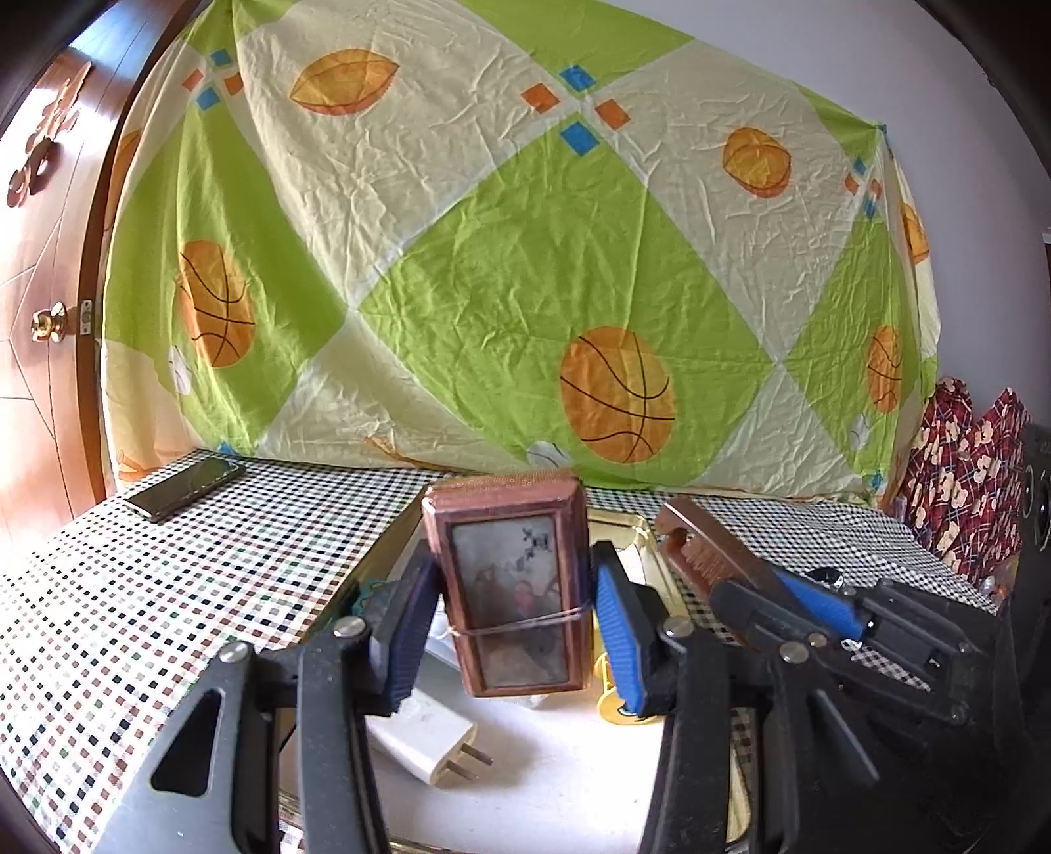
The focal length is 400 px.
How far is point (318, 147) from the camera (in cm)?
32.6
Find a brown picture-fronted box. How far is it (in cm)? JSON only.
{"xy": [509, 540], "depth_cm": 10.2}
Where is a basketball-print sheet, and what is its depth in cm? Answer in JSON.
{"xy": [450, 235], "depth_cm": 38.5}
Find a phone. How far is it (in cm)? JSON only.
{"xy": [195, 481], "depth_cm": 35.4}
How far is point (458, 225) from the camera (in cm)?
38.2
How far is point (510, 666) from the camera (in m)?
0.109
